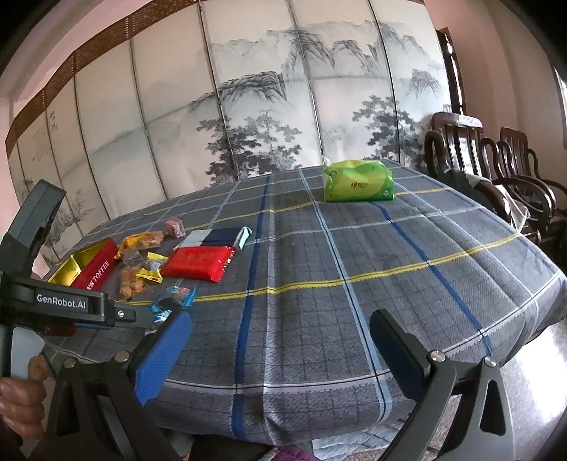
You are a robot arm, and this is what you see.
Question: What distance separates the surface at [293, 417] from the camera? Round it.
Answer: 11 cm

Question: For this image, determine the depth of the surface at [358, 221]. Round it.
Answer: 32 cm

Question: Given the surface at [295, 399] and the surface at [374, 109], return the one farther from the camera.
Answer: the surface at [374, 109]

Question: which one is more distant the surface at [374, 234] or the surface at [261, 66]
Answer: the surface at [261, 66]

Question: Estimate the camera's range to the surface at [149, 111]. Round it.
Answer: 92 cm

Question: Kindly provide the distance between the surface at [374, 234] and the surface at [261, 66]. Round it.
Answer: 110 cm

